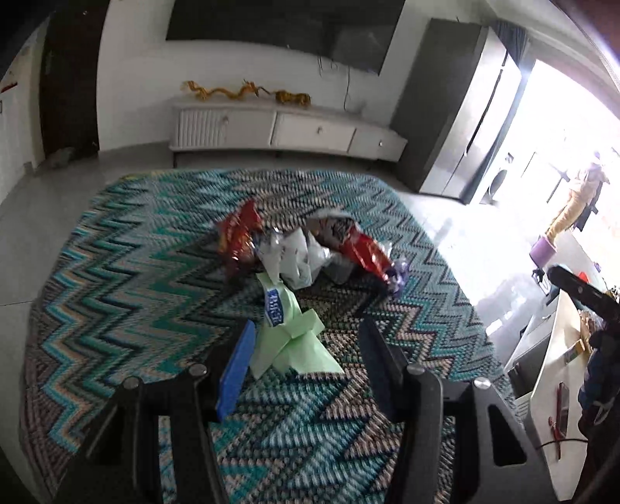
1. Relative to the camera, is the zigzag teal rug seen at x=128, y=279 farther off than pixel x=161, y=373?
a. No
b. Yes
b
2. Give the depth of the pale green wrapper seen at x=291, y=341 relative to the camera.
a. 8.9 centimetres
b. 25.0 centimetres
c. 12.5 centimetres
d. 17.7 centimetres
d
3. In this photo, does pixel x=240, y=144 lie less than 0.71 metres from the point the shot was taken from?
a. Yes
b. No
b
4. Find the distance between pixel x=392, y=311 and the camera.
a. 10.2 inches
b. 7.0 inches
a
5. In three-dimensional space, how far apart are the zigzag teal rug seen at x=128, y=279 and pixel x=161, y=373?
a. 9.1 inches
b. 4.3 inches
b
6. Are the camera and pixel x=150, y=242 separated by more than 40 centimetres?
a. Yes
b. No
b
